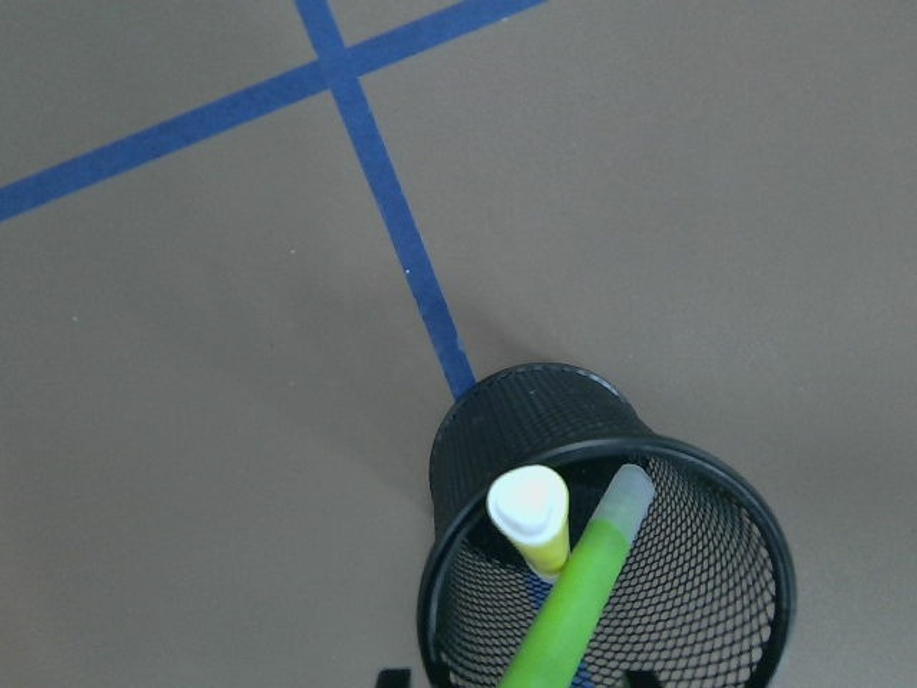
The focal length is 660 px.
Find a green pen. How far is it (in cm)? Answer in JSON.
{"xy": [549, 655], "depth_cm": 14.1}
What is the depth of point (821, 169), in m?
0.235
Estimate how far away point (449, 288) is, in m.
0.236
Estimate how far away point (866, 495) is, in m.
0.259
